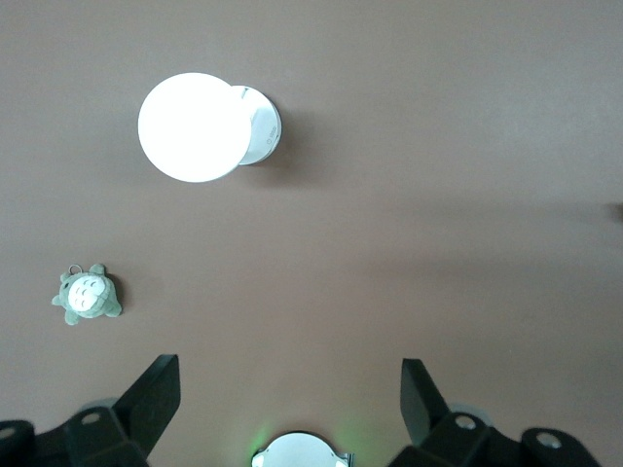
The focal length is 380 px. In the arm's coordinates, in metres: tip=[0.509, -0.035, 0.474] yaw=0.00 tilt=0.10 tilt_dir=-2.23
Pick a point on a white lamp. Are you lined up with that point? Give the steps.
White lamp: at (204, 126)
Spot straight below the gripper: (325, 228)
Offset right in the image ≈ -0.117 m
Offset up in the image ≈ 0.140 m
Image right, in the arm's axes = (cos(yaw), sin(yaw)) = (cos(0.00), sin(0.00)) = (1.000, 0.000)
Image up, in the arm's axes = (-sin(yaw), cos(yaw)) = (0.000, 1.000)
Move = offset right · image right + offset up · image up = -0.117 · (1.000, 0.000) + 0.140 · (0.000, 1.000) = (-0.117, 0.140) m
Goal = tip + move = (0.509, -0.035) + (-0.117, 0.140) = (0.392, 0.105) m
Distance to move = √((-0.117)² + 0.140²) = 0.182 m
Lined up (within 0.02 m)? 0.182 ≥ 0.02, so no
